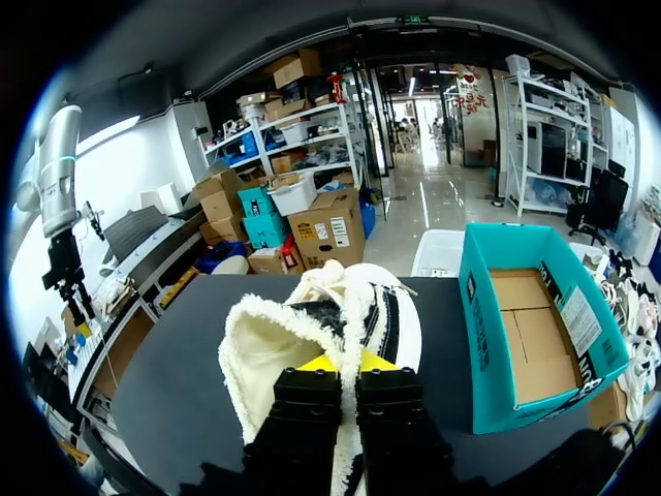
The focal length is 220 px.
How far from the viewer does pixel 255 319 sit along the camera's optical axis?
0.379 feet

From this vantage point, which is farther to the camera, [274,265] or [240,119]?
[240,119]

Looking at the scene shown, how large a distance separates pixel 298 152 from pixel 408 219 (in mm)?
1606

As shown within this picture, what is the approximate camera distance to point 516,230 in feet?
1.140

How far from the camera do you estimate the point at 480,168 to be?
3671mm

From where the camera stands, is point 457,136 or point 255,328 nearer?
point 255,328

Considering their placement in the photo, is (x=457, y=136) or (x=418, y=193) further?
(x=457, y=136)

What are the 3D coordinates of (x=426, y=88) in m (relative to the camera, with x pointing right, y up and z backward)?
(2.161, 4.695, -4.085)

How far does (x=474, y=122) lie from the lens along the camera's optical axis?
313.2 centimetres

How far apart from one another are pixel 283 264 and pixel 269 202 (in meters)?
0.513

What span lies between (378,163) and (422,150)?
3.886 m

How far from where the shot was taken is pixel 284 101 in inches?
76.51

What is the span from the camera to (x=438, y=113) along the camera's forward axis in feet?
14.451

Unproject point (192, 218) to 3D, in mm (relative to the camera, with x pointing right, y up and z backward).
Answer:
(-1488, 444, -1707)

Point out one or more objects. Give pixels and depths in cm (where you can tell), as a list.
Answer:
- shoe (310, 315)
- shoebox (485, 341): 23.6 cm

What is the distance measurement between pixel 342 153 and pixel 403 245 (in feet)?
4.098

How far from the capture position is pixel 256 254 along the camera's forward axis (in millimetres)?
1725

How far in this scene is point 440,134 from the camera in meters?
4.689
